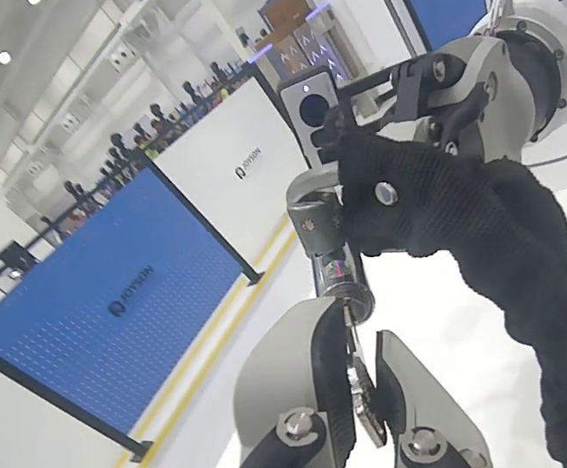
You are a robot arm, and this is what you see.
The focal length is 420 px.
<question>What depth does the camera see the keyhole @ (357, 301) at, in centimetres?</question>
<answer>about 13.3 centimetres</answer>
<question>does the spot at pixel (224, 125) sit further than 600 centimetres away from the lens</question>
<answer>no</answer>
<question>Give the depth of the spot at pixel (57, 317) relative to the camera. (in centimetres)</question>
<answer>about 192.9 centimetres</answer>
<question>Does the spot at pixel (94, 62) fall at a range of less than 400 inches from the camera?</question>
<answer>yes</answer>
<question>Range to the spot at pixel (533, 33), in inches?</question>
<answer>about 8.8 inches</answer>
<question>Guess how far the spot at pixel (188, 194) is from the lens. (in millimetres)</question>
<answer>about 2693 millimetres</answer>
